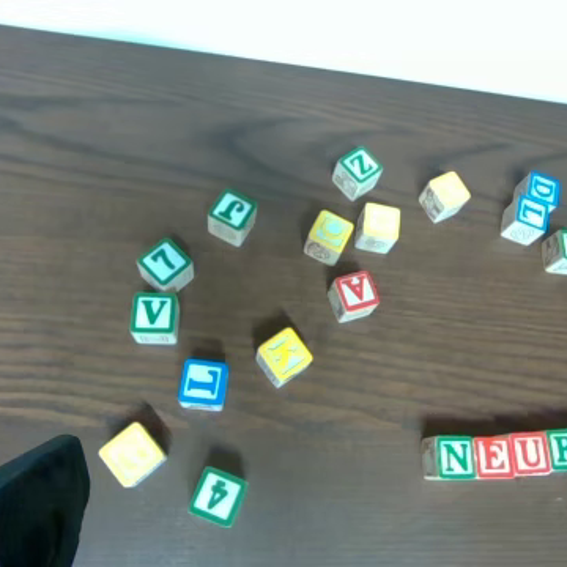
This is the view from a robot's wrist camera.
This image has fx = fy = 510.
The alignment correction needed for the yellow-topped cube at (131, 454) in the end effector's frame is 5.0 inches left and 6.8 inches down.
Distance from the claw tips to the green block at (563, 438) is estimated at 14.0 inches.
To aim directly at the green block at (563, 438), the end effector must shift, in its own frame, down.
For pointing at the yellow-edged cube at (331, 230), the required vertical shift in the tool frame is down.
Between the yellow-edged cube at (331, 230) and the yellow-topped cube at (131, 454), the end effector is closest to the yellow-topped cube.
